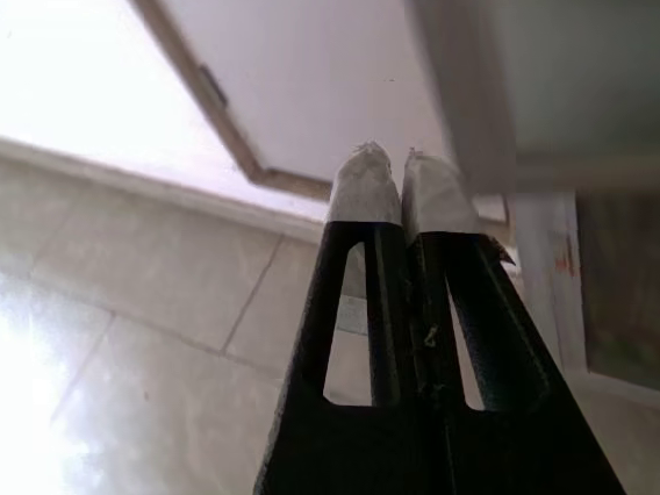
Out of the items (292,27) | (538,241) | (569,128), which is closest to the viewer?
(569,128)

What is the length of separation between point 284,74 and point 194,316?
644mm

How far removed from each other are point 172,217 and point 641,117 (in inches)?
59.39

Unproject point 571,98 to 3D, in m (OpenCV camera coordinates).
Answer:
(0.109, -0.068, 0.338)

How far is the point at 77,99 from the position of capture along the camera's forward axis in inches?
60.01

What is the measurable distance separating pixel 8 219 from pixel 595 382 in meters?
1.48

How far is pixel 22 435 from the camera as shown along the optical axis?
1.60 meters

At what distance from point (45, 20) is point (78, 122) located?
1.264 ft

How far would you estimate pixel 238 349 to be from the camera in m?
1.54

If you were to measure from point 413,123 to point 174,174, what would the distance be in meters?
0.70

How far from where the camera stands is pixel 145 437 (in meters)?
1.51

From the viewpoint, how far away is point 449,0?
28.9 cm

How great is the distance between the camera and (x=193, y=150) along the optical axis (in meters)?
1.49

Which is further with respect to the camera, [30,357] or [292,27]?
[30,357]

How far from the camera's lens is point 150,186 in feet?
5.74

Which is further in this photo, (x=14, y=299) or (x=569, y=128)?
(x=14, y=299)

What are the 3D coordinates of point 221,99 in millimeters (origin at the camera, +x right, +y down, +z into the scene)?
(-192, -262, 1323)

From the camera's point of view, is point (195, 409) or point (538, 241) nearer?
point (538, 241)

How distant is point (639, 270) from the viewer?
0.80 m

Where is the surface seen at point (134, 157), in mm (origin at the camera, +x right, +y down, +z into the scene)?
(-433, -201, 1666)

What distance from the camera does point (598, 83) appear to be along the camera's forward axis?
328 mm

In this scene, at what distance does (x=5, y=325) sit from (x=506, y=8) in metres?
1.70

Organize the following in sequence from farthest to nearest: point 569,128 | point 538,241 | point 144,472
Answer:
point 144,472 > point 538,241 > point 569,128
